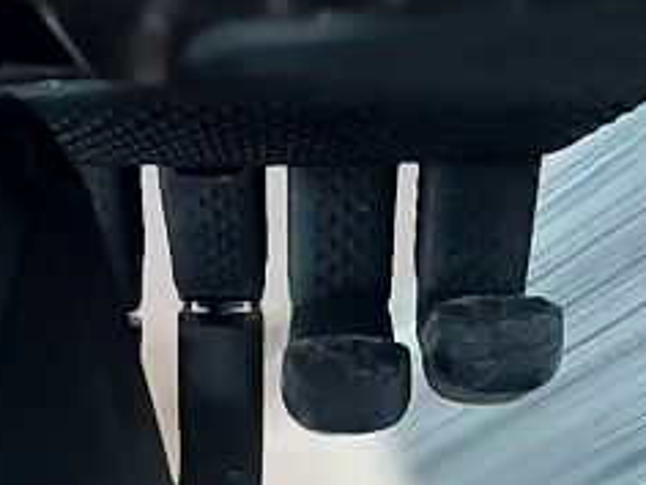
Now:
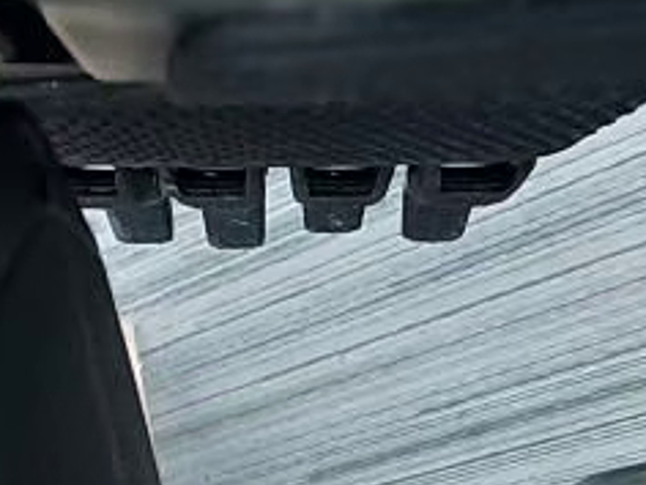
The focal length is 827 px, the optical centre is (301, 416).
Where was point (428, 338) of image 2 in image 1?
out of view
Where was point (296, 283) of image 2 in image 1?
hidden
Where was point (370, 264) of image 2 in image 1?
[600, 239]
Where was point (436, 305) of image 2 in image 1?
out of view
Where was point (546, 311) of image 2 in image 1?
out of view
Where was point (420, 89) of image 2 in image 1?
on the gripper
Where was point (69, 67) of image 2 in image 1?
on the gripper
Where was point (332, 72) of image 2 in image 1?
on the gripper
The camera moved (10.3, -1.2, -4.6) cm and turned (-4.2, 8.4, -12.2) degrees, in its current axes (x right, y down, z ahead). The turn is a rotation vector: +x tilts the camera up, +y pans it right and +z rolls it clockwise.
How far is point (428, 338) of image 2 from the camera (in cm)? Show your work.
Match in image 1: out of view, so can't triangulate
Depth: about 65.5 cm
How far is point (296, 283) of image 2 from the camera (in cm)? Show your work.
Match in image 1: hidden, so can't triangulate
Depth: about 71.4 cm
